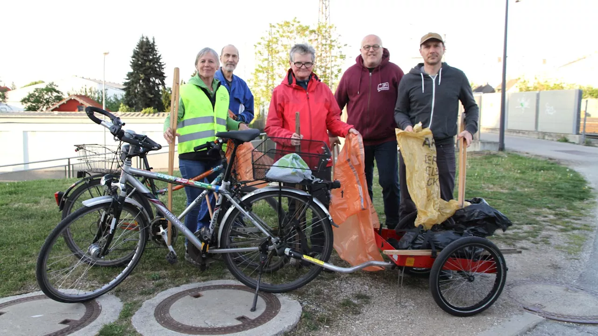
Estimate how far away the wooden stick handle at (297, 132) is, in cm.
389.3
